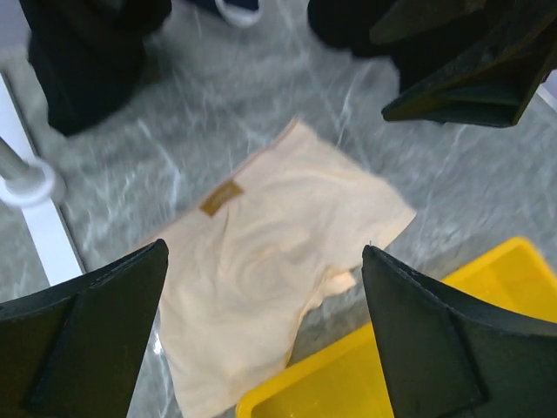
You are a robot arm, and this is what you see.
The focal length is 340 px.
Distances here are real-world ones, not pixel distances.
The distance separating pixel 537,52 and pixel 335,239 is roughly 28.1cm.
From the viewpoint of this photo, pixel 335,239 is 41.6cm away.
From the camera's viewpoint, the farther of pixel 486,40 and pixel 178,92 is pixel 178,92.
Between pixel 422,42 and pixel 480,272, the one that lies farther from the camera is pixel 480,272.
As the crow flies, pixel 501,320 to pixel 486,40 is 15.8cm.
